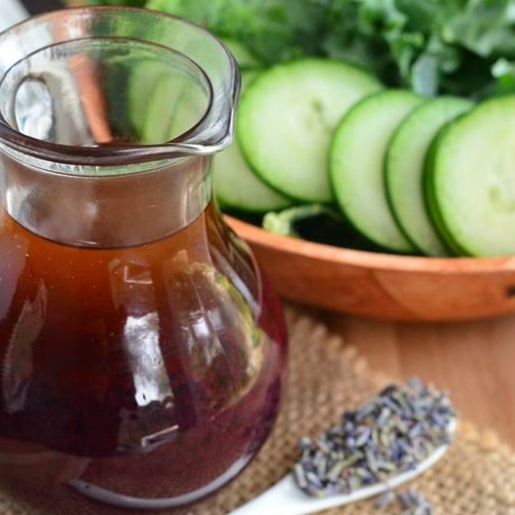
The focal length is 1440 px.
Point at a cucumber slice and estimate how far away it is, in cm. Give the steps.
Location: (370, 166)
Endpoints: (368, 238), (371, 96)
Span in the image = sqrt((371 - 368)^2 + (238 - 96)^2) = 142 px
Actual span ≈ 4.1 cm
Depth = focal length * actual span / span in the image = 1440 * 4.1 / 142 = 41.6 cm
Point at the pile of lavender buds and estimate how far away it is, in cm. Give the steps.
Location: (376, 441)
Endpoints: (296, 482), (449, 402)
Span in the image = sqrt((449 - 296)^2 + (482 - 402)^2) = 173 px
Actual span ≈ 4.5 cm
Depth = focal length * actual span / span in the image = 1440 * 4.5 / 173 = 37.5 cm
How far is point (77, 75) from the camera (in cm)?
33.1
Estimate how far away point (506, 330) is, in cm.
43.5
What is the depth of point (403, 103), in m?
0.43
